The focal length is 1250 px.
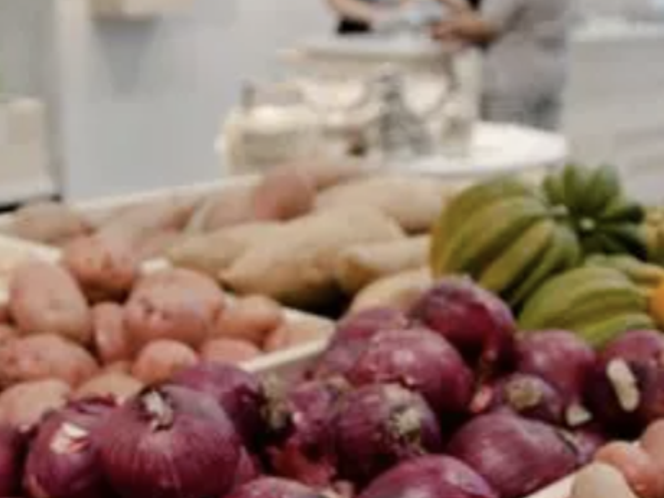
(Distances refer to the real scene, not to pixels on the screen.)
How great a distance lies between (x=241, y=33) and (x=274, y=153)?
126 inches

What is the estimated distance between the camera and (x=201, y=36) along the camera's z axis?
557 cm

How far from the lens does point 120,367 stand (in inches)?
52.7

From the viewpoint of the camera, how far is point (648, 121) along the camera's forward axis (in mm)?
5034

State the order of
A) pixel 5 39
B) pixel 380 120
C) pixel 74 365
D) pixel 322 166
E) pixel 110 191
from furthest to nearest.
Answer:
1. pixel 110 191
2. pixel 5 39
3. pixel 380 120
4. pixel 322 166
5. pixel 74 365

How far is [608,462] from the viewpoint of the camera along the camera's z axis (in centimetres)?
101

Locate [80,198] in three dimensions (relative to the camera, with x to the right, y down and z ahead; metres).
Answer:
(-1.05, -0.21, 5.24)

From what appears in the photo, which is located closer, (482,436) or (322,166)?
(482,436)

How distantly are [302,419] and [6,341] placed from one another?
47 cm

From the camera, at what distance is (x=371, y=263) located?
5.16 ft

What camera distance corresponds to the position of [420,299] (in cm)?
117

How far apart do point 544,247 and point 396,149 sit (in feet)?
4.74

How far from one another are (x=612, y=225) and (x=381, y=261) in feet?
0.95

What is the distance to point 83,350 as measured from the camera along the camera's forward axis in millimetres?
1338

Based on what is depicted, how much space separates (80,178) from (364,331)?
14.0 ft

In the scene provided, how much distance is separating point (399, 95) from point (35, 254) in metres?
1.38

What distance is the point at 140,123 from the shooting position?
5.47 m

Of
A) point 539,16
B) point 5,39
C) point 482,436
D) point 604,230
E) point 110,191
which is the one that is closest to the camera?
point 482,436

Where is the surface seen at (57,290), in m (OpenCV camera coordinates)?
(-0.31, 0.05, 1.40)

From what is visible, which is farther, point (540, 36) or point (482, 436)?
point (540, 36)

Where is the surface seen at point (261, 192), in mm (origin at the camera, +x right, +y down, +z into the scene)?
(-104, -83, 1852)

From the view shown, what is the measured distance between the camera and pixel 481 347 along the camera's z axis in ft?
3.66

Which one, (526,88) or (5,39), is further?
(526,88)
